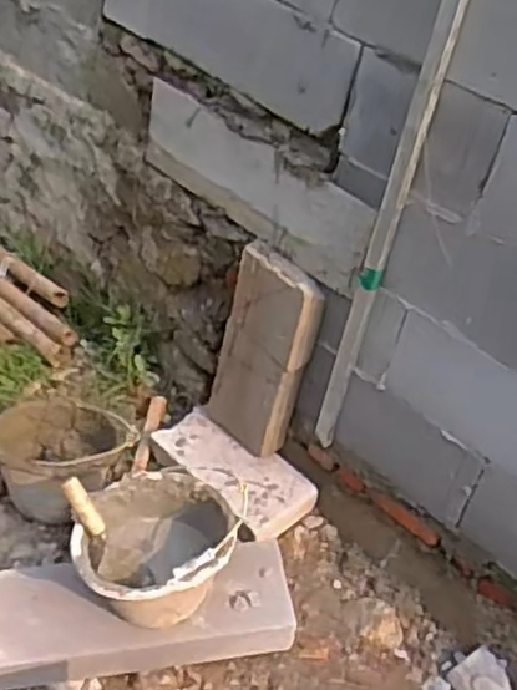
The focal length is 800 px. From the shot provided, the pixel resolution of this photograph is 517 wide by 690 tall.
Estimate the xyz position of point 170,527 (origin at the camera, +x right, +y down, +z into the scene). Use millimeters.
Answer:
(-167, 344, 1493)

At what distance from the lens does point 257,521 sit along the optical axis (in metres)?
1.730

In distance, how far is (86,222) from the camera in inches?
83.42

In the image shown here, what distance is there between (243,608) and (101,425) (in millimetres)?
564

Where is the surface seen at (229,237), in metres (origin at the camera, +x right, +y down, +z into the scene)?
(-0.064, -0.240, 1.784)

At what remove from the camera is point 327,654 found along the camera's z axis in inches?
61.89

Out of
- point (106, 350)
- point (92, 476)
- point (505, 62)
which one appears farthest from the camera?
point (106, 350)

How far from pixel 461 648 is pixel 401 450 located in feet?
1.393

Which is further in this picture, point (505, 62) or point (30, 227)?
point (30, 227)

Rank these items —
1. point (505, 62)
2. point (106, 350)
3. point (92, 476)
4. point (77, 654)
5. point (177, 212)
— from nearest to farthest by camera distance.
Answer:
point (505, 62)
point (77, 654)
point (92, 476)
point (177, 212)
point (106, 350)

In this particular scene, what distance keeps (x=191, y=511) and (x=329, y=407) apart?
391 millimetres

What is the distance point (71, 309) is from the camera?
2235 mm

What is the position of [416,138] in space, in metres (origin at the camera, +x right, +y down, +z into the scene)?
(0.274, -0.357, 1.395)

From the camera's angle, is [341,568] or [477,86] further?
[341,568]

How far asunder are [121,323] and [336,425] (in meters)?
0.661

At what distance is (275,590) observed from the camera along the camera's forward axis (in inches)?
59.57

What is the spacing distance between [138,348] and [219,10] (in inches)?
32.83

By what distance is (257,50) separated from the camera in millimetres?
1613

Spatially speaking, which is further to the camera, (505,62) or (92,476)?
(92,476)

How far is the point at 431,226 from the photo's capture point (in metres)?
1.431

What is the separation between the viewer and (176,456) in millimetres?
1831

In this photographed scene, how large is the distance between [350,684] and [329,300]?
759 mm

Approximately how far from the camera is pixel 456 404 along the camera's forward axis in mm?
1504
